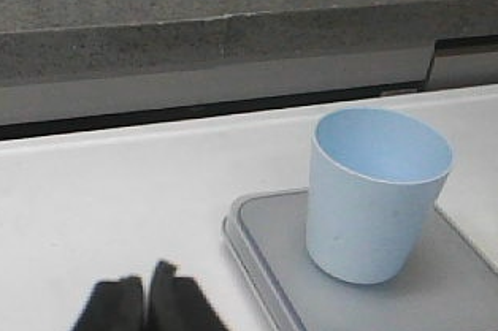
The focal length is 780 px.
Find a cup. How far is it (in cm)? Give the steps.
Position in the image: (381, 165)
Edges: (368, 283), (386, 109)
Size in the image = √((386 - 368)² + (283 - 109)²) = 175 px
Real size ≈ 10.0 cm
Distance from the camera = focal length · real size / size in the image = 780 · 10.0 / 175 = 44.6 cm
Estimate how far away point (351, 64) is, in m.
0.697
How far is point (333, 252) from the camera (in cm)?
44.2
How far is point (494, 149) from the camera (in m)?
0.648
